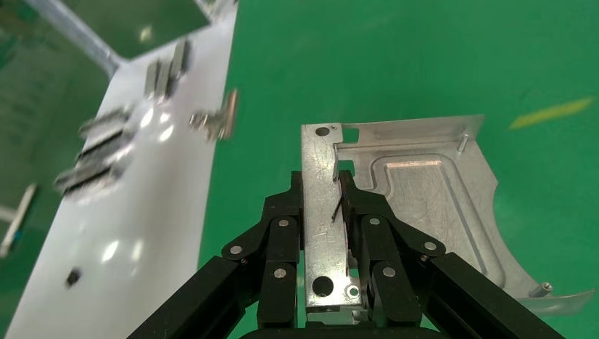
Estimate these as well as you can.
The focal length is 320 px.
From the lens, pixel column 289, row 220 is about 12.4cm away.
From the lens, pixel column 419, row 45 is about 33.8cm away.
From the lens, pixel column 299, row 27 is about 42.5cm away.
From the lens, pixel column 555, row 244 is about 21.2cm away.
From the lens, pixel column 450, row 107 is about 28.9cm away.
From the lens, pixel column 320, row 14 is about 42.3cm away.
